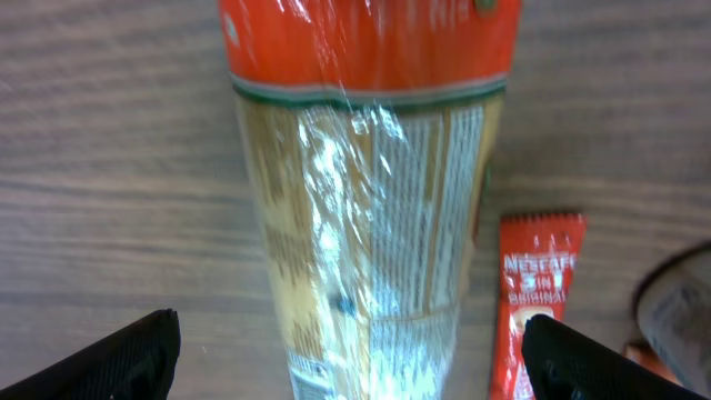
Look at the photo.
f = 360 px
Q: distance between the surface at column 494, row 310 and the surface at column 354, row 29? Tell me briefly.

Around 0.153 metres, point to point.

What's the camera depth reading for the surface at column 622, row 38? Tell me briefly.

Its depth is about 0.112 metres.

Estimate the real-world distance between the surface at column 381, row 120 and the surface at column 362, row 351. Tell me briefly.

It comes to 0.092 metres.

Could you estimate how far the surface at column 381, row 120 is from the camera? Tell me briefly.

0.091 metres.

